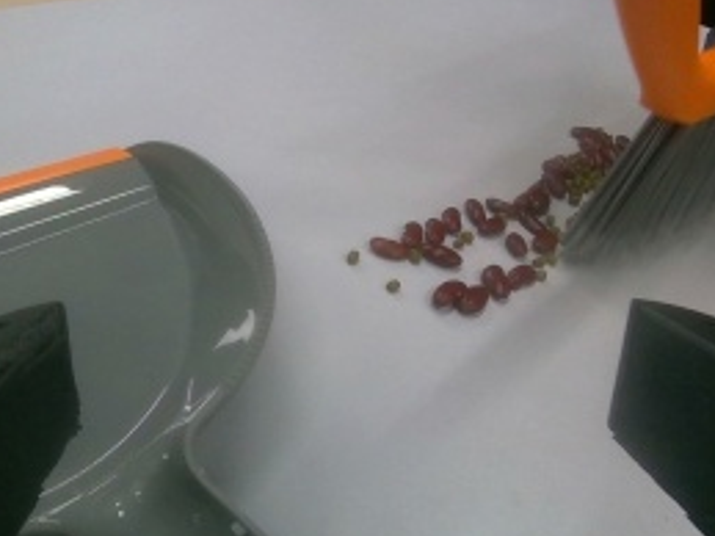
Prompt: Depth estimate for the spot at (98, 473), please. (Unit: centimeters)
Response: 13.7 centimeters

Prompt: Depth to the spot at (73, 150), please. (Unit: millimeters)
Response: 238 millimeters

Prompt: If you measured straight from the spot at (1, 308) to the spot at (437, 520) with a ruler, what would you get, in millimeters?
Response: 140 millimeters

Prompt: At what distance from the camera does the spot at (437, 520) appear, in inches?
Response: 6.2 inches

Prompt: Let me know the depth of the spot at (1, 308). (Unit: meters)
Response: 0.169 meters

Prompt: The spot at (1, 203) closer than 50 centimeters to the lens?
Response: Yes

